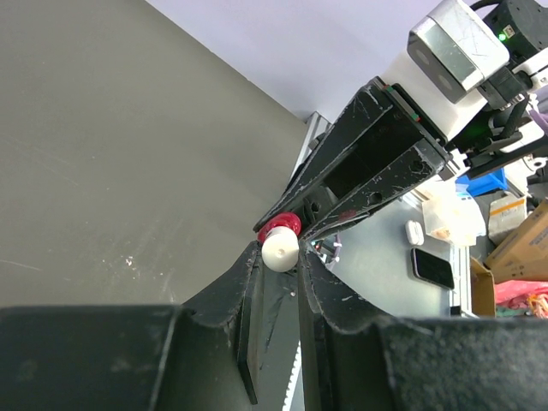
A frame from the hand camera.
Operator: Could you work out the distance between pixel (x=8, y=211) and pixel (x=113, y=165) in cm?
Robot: Roughly 14.2cm.
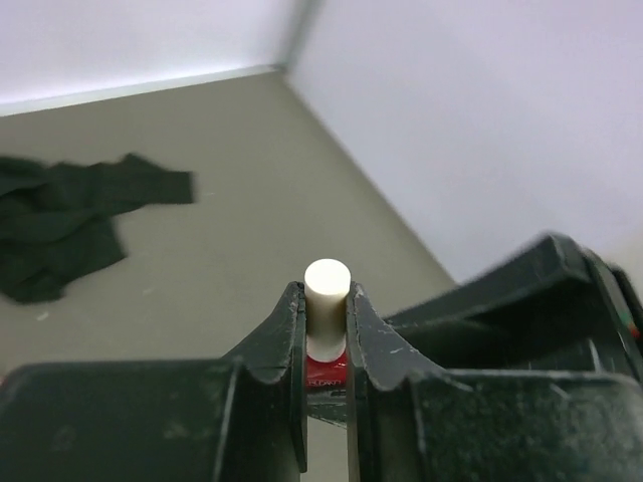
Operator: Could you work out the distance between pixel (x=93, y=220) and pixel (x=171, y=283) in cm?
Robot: Roughly 12.6cm.
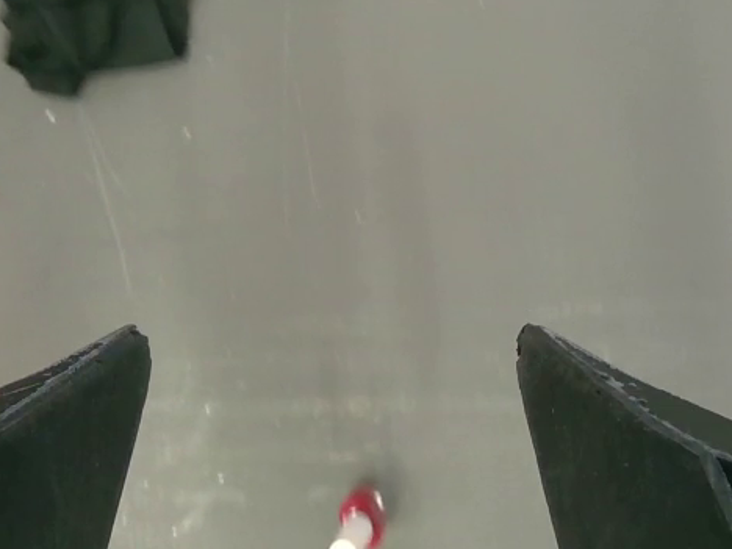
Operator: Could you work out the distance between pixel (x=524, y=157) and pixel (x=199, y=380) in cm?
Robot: Roughly 26.4cm.
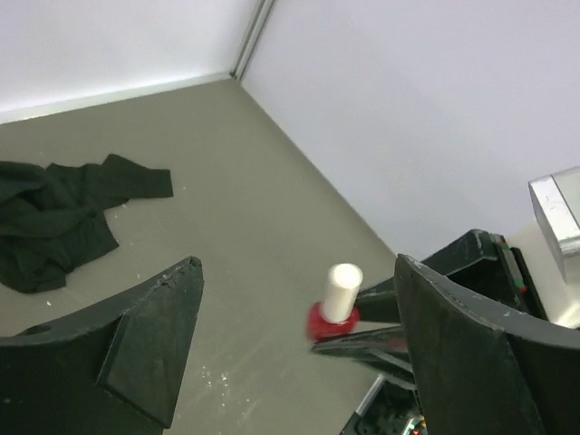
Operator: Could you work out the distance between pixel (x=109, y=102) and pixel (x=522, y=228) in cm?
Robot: Roughly 71.3cm.
